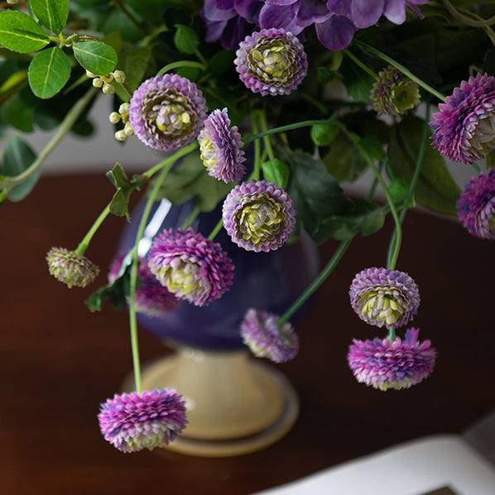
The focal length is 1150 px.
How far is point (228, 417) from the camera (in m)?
0.92
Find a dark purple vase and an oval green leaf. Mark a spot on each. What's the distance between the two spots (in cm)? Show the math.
Dark purple vase: pixel (244, 290), depth ~ 85.0 cm
Oval green leaf: pixel (49, 72), depth ~ 60.2 cm
Gap in the image plane ~ 16.0 cm
Depth gap = 85.0 - 60.2 = 24.8 cm
Distance = sqrt(gap in the image plane**2 + depth gap**2) = sqrt(16.0**2 + 24.8**2) = 29.5 cm
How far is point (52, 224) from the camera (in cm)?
122.2
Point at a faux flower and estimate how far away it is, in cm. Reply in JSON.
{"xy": [142, 419], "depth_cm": 63.2}
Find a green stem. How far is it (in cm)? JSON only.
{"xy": [134, 277], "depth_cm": 68.2}
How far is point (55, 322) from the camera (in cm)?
103.4
